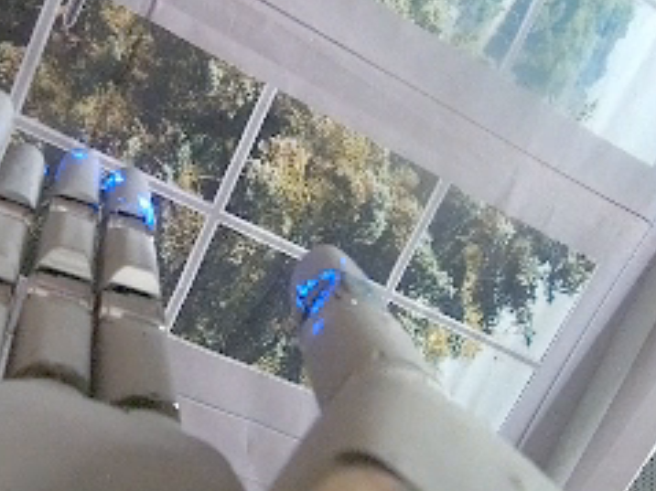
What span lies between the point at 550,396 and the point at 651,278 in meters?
0.151

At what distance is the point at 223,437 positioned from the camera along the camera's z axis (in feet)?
1.989

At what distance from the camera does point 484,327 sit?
2.290 ft

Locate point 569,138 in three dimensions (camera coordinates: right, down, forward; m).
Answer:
(0.214, -0.095, 0.676)

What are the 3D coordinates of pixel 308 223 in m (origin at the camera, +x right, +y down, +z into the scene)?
(-0.023, -0.019, 0.587)

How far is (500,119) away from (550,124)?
5.2 centimetres

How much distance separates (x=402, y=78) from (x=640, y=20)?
23.5 cm

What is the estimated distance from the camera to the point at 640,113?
2.297 ft

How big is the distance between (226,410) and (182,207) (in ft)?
0.640

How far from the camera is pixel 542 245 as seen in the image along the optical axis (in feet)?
2.289

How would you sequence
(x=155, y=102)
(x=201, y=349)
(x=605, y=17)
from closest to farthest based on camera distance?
1. (x=155, y=102)
2. (x=201, y=349)
3. (x=605, y=17)

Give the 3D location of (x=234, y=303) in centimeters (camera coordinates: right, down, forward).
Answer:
(-9.0, 5.0, 57.4)

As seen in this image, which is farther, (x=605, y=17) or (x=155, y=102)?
(x=605, y=17)

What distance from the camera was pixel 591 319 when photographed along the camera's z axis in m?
0.747

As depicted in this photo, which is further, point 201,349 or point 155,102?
point 201,349

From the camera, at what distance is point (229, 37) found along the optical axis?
0.510 m

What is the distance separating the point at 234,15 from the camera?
50.7cm

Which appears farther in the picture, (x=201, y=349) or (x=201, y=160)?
(x=201, y=349)

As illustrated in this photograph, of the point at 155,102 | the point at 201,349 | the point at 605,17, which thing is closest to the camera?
the point at 155,102

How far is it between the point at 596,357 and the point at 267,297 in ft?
1.235

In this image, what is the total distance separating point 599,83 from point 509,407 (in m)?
0.312

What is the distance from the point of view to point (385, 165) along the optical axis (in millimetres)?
605

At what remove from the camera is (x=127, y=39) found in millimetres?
474
